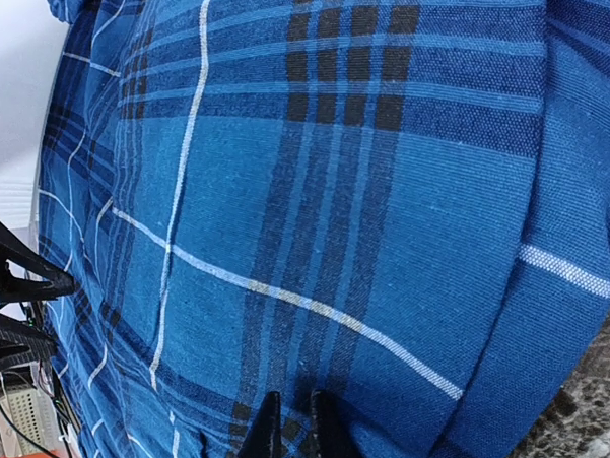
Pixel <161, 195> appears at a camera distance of 0.114 m.
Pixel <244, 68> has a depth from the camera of 0.090 m.
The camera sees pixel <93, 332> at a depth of 0.213 m.
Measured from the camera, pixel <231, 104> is 0.094 m away.
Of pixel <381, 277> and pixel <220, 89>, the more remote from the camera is pixel <220, 89>.
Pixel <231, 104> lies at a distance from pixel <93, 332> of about 0.209 m.
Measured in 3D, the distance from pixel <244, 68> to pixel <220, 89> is 0.011 m.
